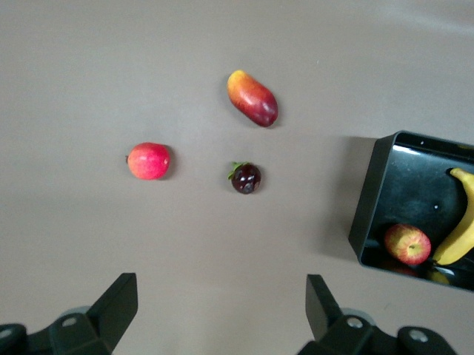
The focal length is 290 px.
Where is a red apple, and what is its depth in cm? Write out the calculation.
Position in the image: (407, 243)
Edges: (399, 260), (415, 227)
Size in pixels = sqrt((415 - 399)^2 + (260 - 227)^2) = 37 px
True size ≈ 6.7 cm
Depth = focal length * true size / size in pixels = 290 * 6.7 / 37 = 52.5 cm
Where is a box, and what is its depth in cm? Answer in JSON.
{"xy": [410, 188], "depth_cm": 57.3}
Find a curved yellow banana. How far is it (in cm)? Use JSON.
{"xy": [458, 243], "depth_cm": 54.1}
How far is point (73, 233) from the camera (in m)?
0.648
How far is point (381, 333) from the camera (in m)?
0.107
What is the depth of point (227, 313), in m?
0.640
